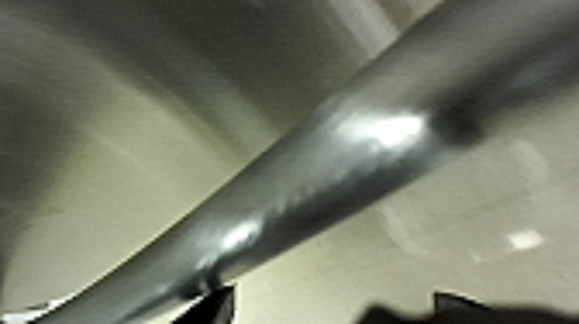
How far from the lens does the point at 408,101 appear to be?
0.086 metres

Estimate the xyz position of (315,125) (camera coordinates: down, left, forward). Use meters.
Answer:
(-0.012, -0.009, 0.102)

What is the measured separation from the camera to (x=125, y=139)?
0.659ft

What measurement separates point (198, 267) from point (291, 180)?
56 millimetres

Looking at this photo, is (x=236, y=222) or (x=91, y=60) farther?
(x=91, y=60)

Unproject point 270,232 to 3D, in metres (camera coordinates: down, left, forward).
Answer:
(0.025, 0.006, 0.110)

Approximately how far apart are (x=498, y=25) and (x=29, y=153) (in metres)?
0.233

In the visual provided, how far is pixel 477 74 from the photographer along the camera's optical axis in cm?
7.7

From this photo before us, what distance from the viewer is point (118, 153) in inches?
8.26

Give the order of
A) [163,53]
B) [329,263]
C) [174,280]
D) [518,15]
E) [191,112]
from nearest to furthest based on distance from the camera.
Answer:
[518,15] < [174,280] < [163,53] < [191,112] < [329,263]

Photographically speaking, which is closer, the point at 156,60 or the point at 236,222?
the point at 236,222

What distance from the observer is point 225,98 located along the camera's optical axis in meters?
0.204

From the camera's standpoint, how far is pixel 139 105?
0.604ft

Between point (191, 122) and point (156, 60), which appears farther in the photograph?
point (191, 122)

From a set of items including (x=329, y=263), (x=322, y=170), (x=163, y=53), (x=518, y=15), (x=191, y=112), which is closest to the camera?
(x=518, y=15)

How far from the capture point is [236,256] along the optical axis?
4.62 inches

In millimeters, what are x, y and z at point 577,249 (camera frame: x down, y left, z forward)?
(174, -567, 611)

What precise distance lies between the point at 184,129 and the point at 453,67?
0.581 feet

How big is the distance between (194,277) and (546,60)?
13.5 centimetres

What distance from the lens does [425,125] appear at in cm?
8.5

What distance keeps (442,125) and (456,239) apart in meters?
0.706

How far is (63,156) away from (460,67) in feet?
0.719

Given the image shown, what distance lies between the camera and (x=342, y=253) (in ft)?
2.819
